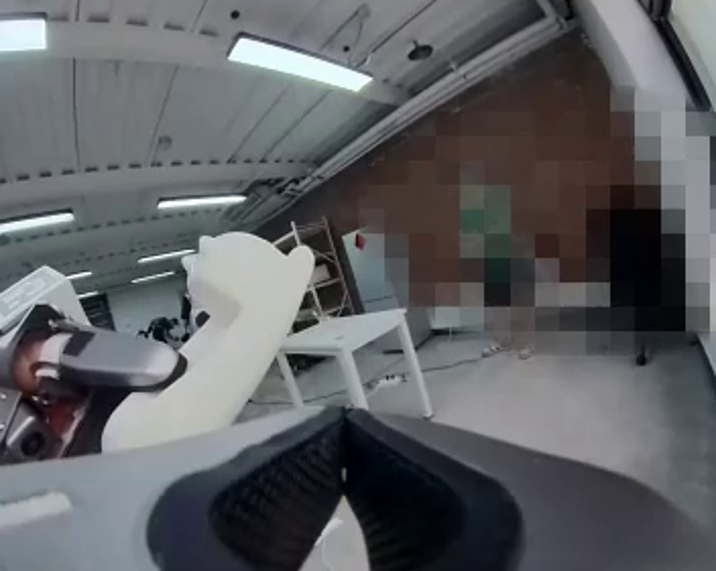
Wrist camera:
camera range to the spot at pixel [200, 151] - 9.2 feet
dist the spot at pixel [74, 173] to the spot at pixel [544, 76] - 14.1 feet
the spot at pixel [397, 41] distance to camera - 6.7 feet
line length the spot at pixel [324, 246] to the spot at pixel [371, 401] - 8.3 feet
